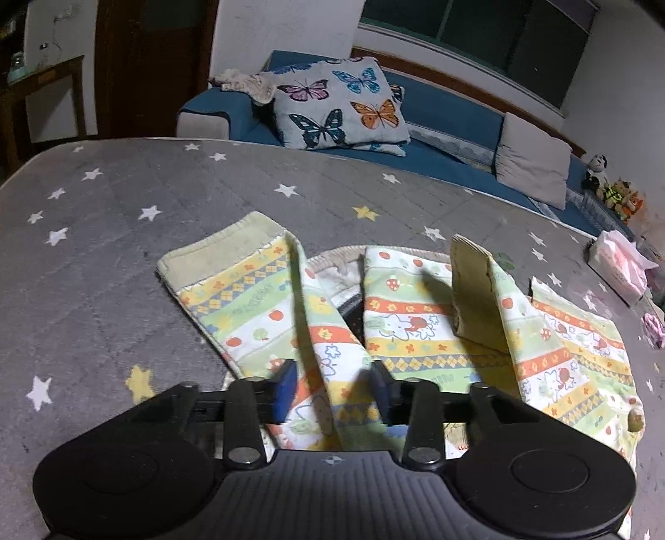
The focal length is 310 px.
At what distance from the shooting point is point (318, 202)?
296 millimetres

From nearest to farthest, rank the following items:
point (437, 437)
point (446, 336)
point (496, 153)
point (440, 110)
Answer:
point (437, 437), point (446, 336), point (440, 110), point (496, 153)

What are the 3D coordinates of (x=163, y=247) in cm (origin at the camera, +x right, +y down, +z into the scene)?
(-13.3, -3.5, 21.2)

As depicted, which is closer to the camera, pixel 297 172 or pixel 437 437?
pixel 437 437

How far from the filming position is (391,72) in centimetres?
128.8

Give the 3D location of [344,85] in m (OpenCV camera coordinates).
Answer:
(0.038, -0.904, 1.133)

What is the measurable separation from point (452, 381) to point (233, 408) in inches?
6.06

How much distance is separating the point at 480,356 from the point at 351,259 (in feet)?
0.41

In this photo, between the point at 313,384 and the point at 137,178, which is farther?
the point at 137,178

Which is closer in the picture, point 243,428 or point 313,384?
point 243,428

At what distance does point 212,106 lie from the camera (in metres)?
0.85

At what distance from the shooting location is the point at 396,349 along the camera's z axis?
198 mm

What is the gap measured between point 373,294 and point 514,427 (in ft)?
0.54

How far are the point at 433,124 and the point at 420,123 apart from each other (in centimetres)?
7.7

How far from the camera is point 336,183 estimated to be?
0.33 meters

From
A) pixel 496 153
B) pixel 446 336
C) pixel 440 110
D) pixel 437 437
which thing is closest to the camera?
pixel 437 437

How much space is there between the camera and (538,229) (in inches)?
15.94

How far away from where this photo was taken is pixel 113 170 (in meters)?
0.27

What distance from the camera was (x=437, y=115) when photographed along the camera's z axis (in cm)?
142.6

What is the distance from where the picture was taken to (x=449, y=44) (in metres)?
1.69

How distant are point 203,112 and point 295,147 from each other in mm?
403

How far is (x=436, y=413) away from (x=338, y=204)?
0.25m

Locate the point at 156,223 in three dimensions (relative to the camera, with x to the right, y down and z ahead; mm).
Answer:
(-152, -59, 228)
